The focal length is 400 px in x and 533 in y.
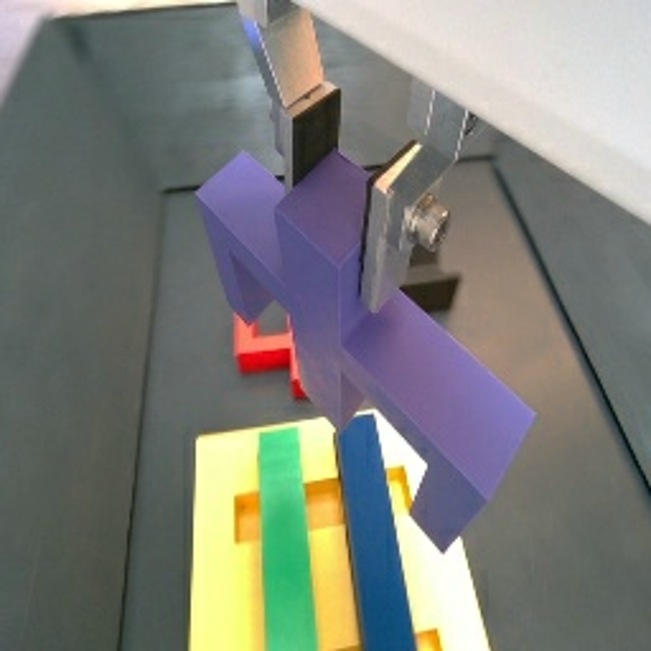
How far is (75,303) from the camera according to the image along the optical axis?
0.434 meters

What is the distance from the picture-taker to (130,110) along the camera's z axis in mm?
607

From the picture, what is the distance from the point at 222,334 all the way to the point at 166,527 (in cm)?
18.4

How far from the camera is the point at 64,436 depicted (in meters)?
0.374

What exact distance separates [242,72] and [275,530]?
516 millimetres

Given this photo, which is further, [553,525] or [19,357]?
[553,525]

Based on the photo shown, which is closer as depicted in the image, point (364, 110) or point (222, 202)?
point (222, 202)

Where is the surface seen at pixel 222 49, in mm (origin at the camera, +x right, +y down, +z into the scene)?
(-146, -320, 604)

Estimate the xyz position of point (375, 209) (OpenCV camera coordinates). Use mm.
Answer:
(18, -28, 125)

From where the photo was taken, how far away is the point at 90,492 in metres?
0.374

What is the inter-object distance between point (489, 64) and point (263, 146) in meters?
0.607

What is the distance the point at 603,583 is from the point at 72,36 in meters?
0.835

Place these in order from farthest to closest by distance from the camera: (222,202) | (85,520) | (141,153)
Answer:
(141,153), (85,520), (222,202)

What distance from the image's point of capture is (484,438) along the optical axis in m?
0.146

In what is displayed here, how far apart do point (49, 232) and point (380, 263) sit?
44.8cm

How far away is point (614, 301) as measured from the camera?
0.484 metres

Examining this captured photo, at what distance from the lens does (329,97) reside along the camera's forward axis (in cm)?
14.6

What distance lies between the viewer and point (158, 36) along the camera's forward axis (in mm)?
595

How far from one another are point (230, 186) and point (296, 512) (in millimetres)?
209

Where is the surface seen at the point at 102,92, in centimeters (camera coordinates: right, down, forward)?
(-32.6, -26.8, 59.8)

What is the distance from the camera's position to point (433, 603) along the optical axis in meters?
0.320

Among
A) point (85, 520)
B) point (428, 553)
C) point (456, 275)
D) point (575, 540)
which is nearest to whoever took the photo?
point (428, 553)

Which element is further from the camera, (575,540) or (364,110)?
(364,110)
